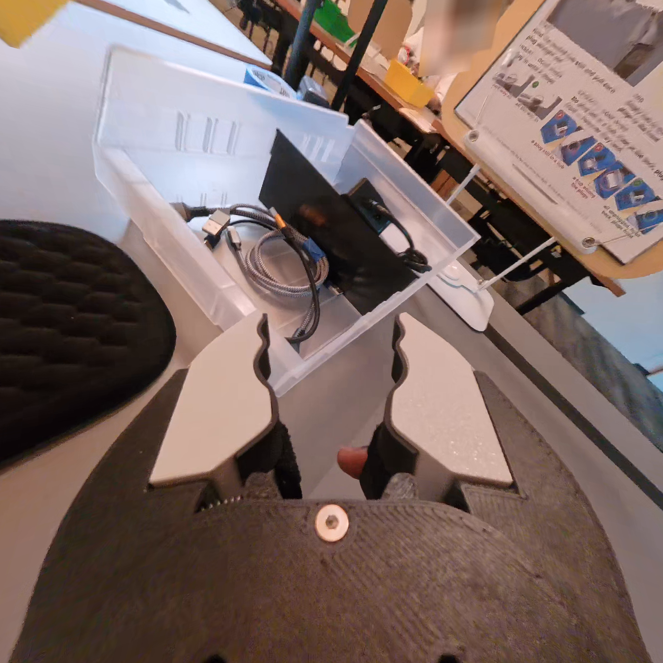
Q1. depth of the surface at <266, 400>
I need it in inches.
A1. 3.1 inches

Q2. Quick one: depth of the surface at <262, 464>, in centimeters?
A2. 7.3 centimeters

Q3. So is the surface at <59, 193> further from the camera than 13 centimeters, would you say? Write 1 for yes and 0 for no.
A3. 1

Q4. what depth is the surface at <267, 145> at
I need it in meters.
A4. 0.265 meters

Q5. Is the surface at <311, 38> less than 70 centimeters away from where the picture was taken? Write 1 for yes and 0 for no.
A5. 0

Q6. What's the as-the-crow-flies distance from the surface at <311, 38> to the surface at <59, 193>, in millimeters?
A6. 2178 millimeters

